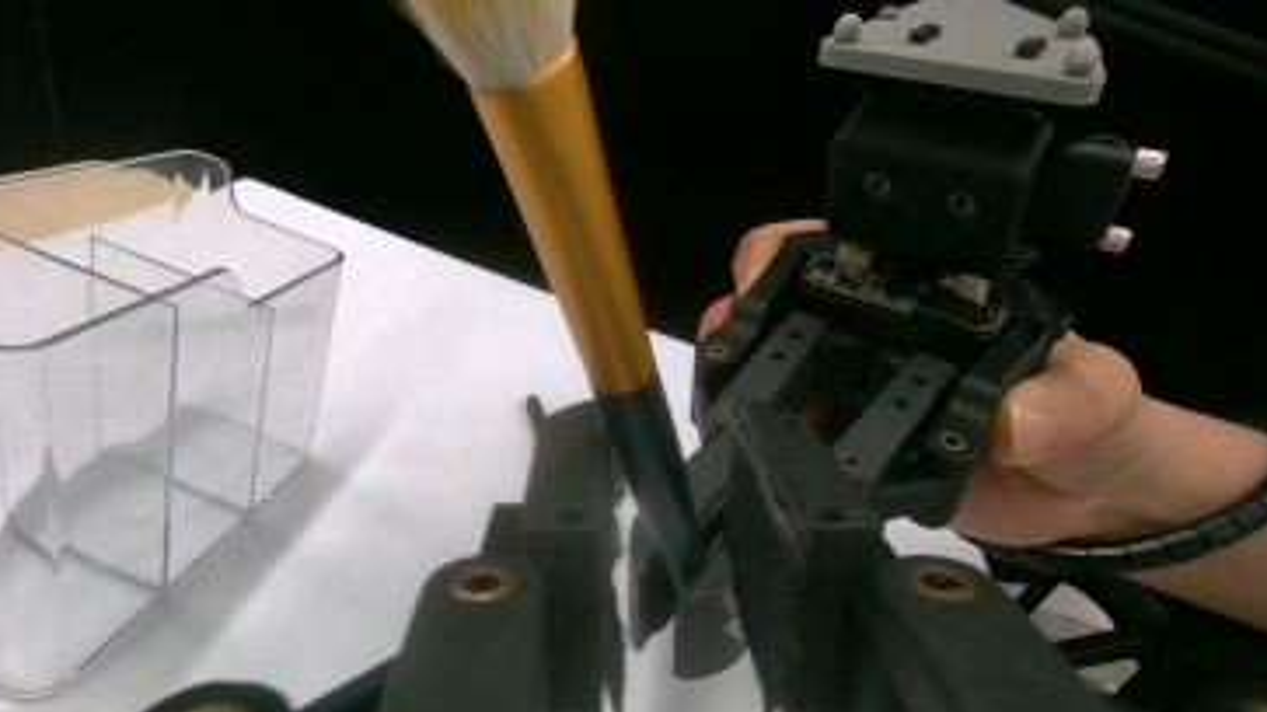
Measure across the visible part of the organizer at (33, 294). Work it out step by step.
True size ≈ 13.2 cm
Opposite edges: (99, 165), (99, 650)
Apparent size = 650 − 165 = 485 px
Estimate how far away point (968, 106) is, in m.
0.154
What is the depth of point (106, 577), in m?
0.188
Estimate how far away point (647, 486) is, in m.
0.082
